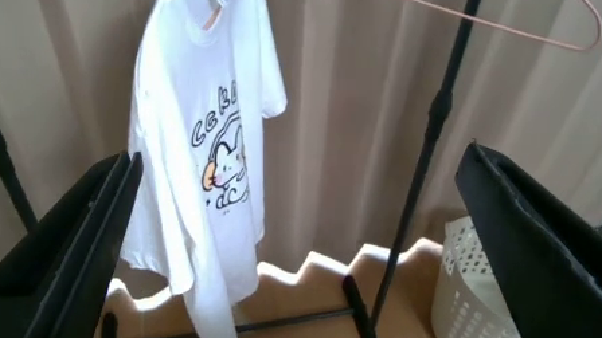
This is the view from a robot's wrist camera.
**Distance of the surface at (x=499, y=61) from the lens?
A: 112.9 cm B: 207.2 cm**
A

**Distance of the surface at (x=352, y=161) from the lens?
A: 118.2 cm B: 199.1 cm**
A

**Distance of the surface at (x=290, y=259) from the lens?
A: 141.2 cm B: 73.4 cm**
A

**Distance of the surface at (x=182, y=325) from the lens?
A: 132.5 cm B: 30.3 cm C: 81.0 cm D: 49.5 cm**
A

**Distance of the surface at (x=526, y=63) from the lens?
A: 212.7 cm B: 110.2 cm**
B

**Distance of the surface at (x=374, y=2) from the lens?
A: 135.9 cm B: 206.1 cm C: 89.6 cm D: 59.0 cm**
C

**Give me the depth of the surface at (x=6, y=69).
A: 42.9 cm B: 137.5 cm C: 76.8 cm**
C

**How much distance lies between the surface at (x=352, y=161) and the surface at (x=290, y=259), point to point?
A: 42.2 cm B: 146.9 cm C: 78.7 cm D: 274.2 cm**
A

